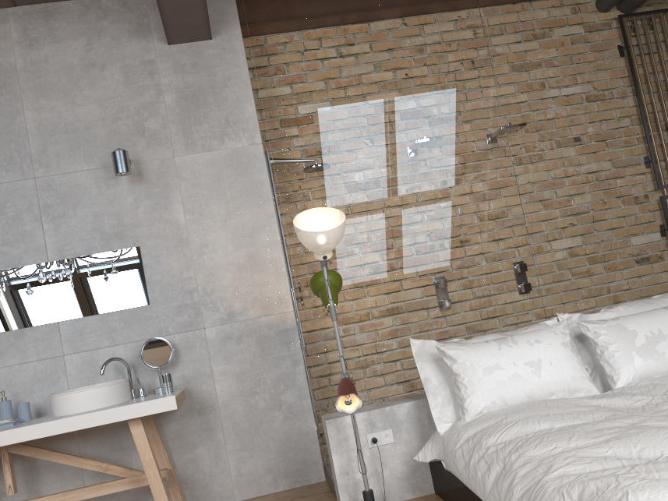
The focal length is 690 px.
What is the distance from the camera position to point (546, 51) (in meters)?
4.23

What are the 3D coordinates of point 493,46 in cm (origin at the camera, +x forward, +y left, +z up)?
(420, -97, 125)

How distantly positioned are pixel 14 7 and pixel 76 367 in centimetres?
234

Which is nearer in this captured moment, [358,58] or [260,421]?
[358,58]

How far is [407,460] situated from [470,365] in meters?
0.67

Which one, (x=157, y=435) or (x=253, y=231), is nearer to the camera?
(x=157, y=435)

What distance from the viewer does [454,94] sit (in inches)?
163

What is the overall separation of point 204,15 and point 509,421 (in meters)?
3.04

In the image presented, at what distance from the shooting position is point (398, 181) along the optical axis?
403cm

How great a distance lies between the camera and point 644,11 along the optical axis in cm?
435

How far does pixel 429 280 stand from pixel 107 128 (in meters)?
2.28

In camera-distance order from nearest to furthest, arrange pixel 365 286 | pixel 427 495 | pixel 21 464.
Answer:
pixel 427 495 → pixel 365 286 → pixel 21 464

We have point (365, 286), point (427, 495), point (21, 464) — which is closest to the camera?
point (427, 495)

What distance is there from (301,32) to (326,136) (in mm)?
637

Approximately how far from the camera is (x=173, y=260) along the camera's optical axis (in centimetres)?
445

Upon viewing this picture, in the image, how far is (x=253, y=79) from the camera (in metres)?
5.09

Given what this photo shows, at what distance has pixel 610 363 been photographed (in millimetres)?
3456

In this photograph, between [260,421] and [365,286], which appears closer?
[365,286]

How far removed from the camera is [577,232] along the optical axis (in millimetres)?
4127

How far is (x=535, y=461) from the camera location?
2467mm

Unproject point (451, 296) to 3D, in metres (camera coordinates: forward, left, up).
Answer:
(3.99, -0.68, -0.27)

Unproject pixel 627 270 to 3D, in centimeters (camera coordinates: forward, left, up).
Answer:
(414, -178, -12)

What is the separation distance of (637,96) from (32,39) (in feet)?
12.7
